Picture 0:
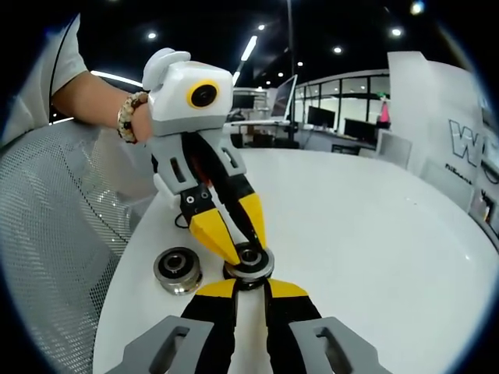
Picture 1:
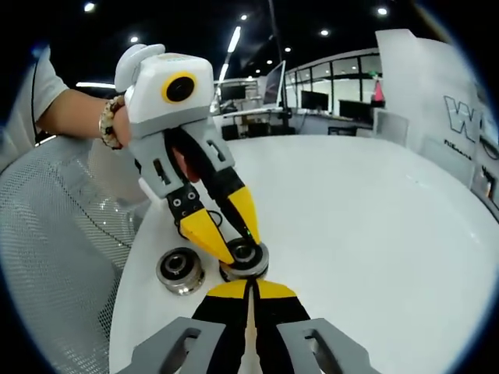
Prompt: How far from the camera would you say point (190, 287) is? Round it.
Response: about 0.11 m

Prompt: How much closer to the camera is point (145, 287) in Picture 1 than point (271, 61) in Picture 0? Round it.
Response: 0.42 m

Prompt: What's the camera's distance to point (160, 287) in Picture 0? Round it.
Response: about 0.11 m

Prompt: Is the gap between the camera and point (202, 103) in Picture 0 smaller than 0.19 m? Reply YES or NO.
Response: YES

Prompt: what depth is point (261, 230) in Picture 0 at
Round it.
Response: about 0.13 m

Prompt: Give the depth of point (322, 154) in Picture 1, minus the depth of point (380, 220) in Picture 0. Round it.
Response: 0.20 m

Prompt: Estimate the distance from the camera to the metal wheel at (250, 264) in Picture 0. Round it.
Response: about 0.12 m

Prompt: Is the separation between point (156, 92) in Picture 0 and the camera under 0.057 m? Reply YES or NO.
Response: NO

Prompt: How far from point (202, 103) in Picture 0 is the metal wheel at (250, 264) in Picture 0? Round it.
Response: about 0.13 m

